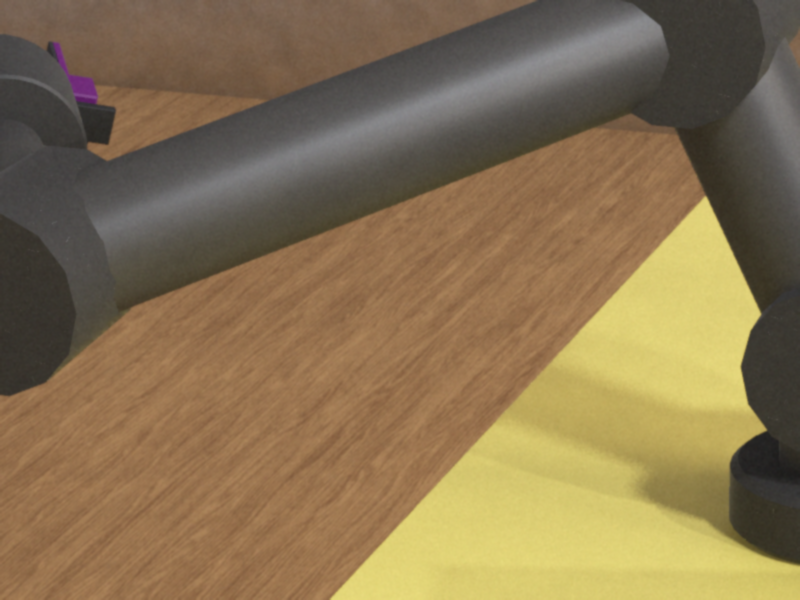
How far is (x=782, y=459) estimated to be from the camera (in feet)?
5.301

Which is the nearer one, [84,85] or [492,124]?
[492,124]

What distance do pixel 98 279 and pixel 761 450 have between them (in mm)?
380

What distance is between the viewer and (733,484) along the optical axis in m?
1.619

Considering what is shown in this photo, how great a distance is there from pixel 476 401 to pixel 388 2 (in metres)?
1.266

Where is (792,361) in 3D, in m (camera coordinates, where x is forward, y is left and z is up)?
(1.564, -0.187, -0.029)

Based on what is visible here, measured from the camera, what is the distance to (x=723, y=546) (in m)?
1.614

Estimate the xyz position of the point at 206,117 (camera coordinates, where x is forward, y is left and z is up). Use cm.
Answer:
(522.1, 30.8, 29.1)

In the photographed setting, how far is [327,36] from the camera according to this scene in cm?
523.4

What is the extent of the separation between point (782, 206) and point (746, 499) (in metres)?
0.151

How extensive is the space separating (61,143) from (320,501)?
222.3 cm

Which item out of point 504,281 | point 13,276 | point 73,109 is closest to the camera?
point 13,276

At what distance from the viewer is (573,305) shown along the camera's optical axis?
438.4cm

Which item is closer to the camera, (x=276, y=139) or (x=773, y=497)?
(x=276, y=139)

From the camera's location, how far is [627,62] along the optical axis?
60.06 inches

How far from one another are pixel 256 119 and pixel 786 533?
33.5cm

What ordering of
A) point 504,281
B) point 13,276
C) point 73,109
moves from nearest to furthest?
point 13,276, point 73,109, point 504,281

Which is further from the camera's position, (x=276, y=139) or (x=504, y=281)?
(x=504, y=281)

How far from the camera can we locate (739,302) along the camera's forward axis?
1938mm

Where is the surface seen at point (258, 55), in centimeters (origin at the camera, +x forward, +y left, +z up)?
(528.5, 22.8, 39.4)

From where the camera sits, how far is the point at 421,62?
1.507 meters

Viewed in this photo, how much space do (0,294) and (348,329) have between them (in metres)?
2.890

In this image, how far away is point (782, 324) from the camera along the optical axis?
1.560 metres
